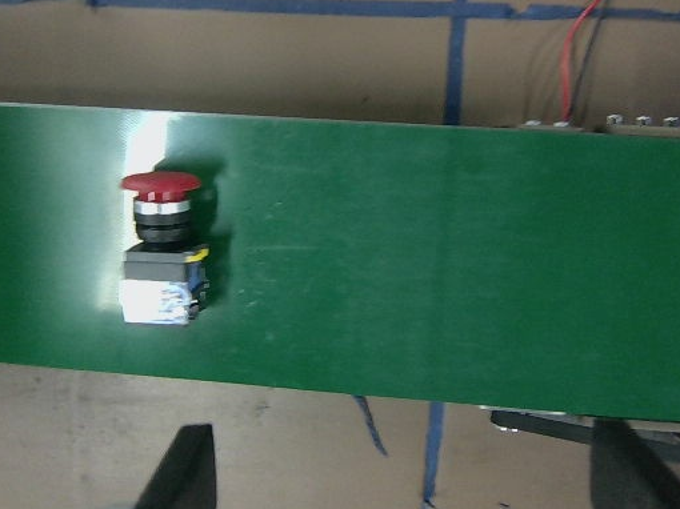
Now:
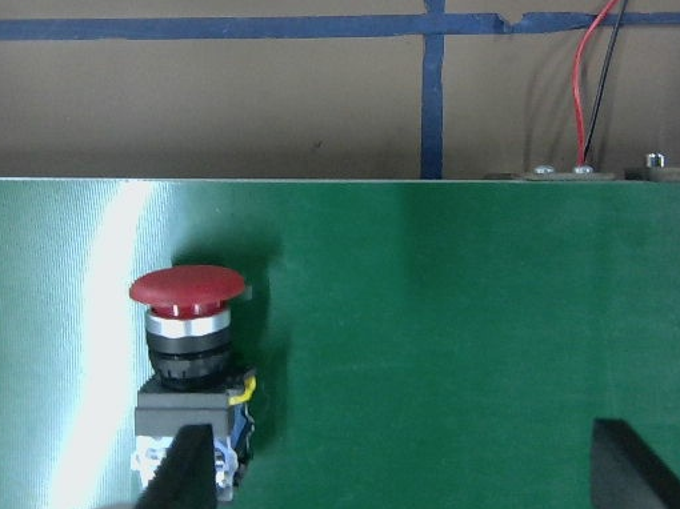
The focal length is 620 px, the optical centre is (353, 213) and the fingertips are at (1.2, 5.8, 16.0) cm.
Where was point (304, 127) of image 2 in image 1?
[355, 84]
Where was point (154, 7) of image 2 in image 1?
out of view
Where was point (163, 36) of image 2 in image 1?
[250, 10]
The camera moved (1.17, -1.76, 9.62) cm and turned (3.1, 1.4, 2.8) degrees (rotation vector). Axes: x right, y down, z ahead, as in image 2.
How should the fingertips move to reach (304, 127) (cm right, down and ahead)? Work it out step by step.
In image 1: (355, 84)
Lens distortion: small
Without the rotation = (355, 84) rotated by (-3.1, -1.4, -2.8) degrees = (334, 119)
Shift in x = 334 − 304 = 30 px
Pixels from centre = 334 − 353 = -19 px
Depth = (focal length × move right − pixels from centre × move ahead) ÷ shift = (620 × 1.17 − (-19) × 9.62) ÷ 30 = (725.4 − (-182.78)) ÷ 30 = 908.18 ÷ 30 = 30.3 cm
Right of the camera = (x − centre x) × depth ÷ focal length = (304 − 353) × 30.3 ÷ 620 = -2.4 cm
Down from the camera = (y − centre y) × depth ÷ focal length = (127 − 213) × 30.3 ÷ 620 = -4.2 cm
From the fingertips = (right, down, depth) − fingertips = (-2.4, -4.2, 30.3) − (1.2, 5.8, 16.0) = (-3.6, -10.0, 14.3) cm
Would closing now pinch that exact spot? no
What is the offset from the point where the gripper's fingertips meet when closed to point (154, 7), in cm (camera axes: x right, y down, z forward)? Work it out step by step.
In image 1: out of view, so can't triangulate
Estimated depth ≈ 30.1 cm
Right of the camera = (x − centre x) × depth ÷ focal length = (154 − 353) × 30.1 ÷ 620 = -9.7 cm
Down from the camera = (y − centre y) × depth ÷ focal length = (7 − 213) × 30.1 ÷ 620 = -10.0 cm
From the fingertips = (right, down, depth) − fingertips = (-9.7, -10.0, 30.1) − (1.2, 5.8, 16.0) = (-10.9, -15.8, 14.1) cm
Would closing now pinch that exact spot? no
